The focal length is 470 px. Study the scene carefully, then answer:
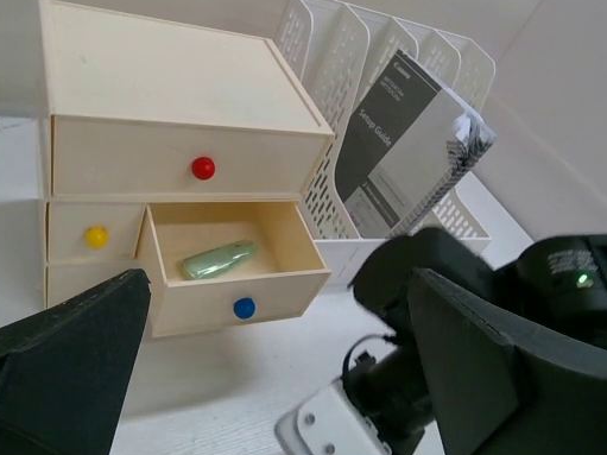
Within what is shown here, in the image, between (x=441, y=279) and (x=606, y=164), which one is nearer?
(x=441, y=279)

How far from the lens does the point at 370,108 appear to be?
647 millimetres

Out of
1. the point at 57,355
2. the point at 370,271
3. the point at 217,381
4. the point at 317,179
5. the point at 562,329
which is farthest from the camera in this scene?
the point at 317,179

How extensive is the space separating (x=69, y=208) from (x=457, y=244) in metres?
0.292

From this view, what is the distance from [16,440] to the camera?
0.078 meters

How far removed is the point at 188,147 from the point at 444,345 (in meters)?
0.295

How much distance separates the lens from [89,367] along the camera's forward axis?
0.105 m

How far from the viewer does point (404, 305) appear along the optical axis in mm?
284

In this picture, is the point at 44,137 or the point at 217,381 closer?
the point at 44,137

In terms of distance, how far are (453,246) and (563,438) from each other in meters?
0.238

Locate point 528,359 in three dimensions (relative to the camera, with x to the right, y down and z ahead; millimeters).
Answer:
(37, 22, 76)

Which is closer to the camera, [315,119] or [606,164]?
[315,119]

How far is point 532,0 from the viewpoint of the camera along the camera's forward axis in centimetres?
88.2

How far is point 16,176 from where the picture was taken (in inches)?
21.68

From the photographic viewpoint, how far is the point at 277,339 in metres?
0.535

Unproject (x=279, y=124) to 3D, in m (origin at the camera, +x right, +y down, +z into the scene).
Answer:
(-0.020, -0.087, 0.393)

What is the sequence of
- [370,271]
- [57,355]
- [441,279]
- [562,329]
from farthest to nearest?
[370,271], [562,329], [441,279], [57,355]

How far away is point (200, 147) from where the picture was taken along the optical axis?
1.207 feet

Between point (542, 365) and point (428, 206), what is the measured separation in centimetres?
53.5

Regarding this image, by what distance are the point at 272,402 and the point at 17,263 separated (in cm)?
30.3

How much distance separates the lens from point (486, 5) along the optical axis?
2.769 ft

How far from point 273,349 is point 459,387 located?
1.430 feet

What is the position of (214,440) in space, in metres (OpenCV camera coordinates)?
(-0.083, 0.198, 0.429)
